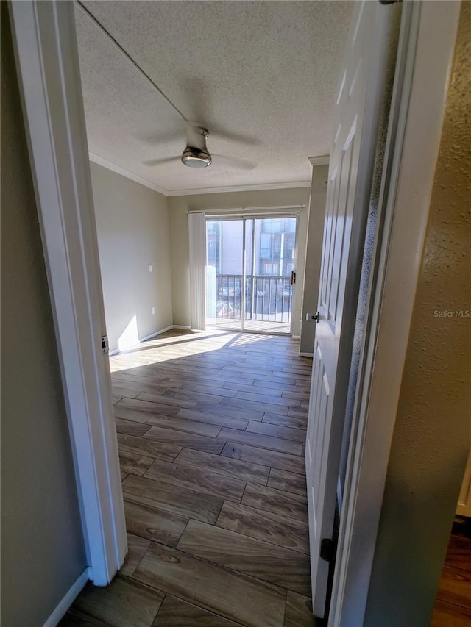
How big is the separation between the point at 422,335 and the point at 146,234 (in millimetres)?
3888

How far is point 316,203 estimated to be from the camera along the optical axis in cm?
296

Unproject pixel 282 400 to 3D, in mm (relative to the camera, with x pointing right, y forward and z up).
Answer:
(443, 2266, -817)

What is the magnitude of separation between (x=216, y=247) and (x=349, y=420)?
460 centimetres

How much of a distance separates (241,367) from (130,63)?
2.72 m

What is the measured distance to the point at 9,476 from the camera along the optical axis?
70cm

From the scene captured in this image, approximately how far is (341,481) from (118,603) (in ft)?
3.19

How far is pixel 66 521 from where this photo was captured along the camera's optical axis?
888 mm

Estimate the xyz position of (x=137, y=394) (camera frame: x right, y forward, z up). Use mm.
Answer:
(-955, 2361, -787)

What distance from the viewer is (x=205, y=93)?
1662 mm

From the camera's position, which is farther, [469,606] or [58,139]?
[469,606]

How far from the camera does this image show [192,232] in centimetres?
418

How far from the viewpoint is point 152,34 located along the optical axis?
122cm

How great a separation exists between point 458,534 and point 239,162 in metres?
3.44

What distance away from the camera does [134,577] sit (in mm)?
1003

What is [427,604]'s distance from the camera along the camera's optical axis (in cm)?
59

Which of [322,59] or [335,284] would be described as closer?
[335,284]

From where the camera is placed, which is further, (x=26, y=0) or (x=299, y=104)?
(x=299, y=104)

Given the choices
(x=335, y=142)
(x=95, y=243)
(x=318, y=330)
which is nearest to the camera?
(x=95, y=243)

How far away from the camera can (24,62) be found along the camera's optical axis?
615 millimetres

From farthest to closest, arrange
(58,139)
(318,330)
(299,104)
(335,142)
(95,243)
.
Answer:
(299,104) > (318,330) > (335,142) > (95,243) > (58,139)

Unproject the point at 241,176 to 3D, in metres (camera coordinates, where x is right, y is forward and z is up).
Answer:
(0.08, 3.35, 1.90)

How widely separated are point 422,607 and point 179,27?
7.59ft
